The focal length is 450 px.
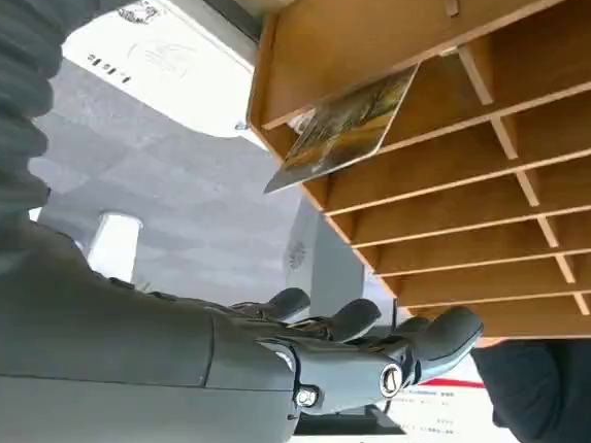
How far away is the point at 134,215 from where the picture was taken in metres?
2.980

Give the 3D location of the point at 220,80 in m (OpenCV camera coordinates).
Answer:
(-0.038, -0.073, 0.237)

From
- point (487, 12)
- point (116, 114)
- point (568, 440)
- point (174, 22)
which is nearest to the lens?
point (487, 12)

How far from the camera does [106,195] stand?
2.692 m

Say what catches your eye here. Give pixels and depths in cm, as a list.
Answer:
- card (343, 127): 15.9 cm

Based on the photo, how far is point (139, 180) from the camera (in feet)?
7.917

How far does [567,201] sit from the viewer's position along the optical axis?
16.1cm

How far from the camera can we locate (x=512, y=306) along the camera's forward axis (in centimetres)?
23.0

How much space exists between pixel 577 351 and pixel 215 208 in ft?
7.242

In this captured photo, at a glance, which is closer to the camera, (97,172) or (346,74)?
(346,74)

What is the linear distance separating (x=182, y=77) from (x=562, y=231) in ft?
0.654

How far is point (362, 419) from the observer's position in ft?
4.189

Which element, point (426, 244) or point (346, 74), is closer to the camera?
point (346, 74)

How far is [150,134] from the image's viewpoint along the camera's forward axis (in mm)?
1939

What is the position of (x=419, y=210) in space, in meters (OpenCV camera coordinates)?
(0.061, -0.005, 0.212)

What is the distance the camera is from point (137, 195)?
263.1 cm

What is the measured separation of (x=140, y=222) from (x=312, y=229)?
6.360 ft

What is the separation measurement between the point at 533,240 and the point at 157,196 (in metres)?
2.562
